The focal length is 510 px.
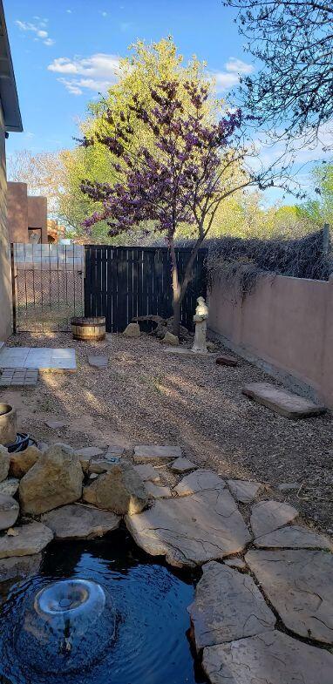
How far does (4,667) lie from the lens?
2.39 metres

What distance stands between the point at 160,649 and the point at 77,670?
1.38 ft

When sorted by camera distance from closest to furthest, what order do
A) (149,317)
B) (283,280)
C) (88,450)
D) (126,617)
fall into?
(126,617) → (88,450) → (283,280) → (149,317)

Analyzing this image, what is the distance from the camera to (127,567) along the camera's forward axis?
322 centimetres

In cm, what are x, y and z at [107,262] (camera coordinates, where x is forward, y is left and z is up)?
(1179, 135, 182)

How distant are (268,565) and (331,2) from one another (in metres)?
4.21

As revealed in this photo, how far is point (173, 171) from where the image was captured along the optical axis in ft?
34.0

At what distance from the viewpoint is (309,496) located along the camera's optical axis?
13.4 feet

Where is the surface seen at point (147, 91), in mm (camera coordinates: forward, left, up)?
(18844, 687, 9168)

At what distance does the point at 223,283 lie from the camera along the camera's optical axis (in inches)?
427

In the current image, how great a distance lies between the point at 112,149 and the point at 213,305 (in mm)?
4000

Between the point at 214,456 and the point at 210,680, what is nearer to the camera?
the point at 210,680

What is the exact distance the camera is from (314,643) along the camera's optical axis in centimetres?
249

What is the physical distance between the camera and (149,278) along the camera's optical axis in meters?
12.0

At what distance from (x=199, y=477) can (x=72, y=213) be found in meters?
33.7

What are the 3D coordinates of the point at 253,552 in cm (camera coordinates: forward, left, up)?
(327, -55, -134)

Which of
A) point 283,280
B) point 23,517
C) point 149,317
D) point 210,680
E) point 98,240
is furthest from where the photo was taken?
point 98,240

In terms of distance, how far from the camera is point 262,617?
2658 mm

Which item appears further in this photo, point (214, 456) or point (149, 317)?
point (149, 317)

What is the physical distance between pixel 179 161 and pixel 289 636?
926 cm

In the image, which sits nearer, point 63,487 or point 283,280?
point 63,487

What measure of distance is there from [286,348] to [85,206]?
27.7 meters

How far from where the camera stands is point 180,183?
10.3 m
